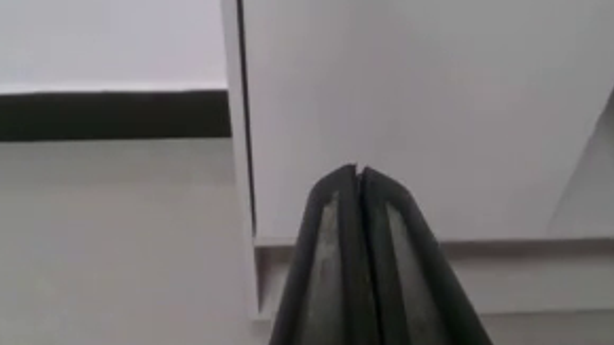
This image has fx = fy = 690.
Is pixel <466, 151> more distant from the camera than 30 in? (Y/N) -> N.
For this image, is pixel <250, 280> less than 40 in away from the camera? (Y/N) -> Y.
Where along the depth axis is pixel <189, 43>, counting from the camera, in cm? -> Approximately 80.2 cm.
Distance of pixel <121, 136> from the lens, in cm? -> Approximately 87.1 cm.
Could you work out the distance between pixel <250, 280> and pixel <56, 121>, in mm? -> Approximately 357 mm.
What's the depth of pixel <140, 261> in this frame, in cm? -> Approximately 77.0 cm.
